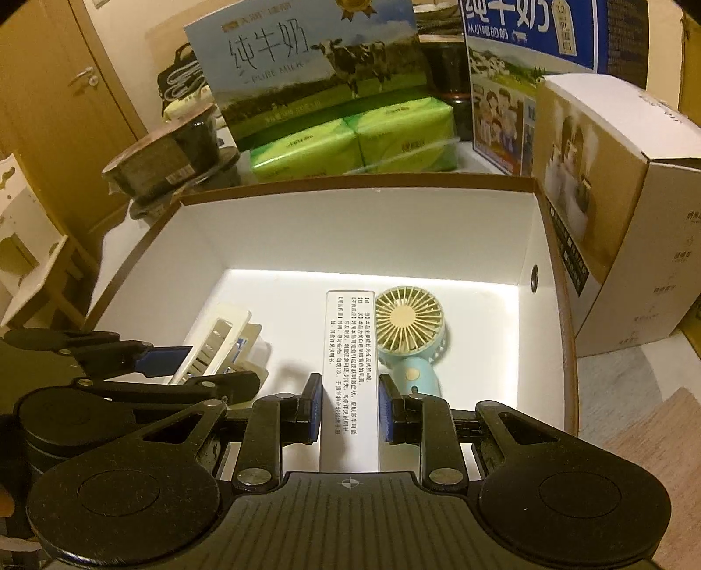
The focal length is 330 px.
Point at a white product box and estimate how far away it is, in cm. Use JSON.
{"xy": [614, 197], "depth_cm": 12.4}
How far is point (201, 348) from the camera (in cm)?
19.4
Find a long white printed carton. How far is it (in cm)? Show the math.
Location: (351, 364)
Opposite edges: (323, 381), (377, 381)
Size in pixels = 377 - 323 = 54 px
True size ≈ 2.2 cm
Depth = focal length × true size / size in pixels = 330 × 2.2 / 54 = 13.4 cm
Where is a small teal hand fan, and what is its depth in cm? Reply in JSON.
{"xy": [412, 333], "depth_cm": 23.8}
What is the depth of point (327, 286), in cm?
33.2
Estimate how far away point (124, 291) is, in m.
0.255
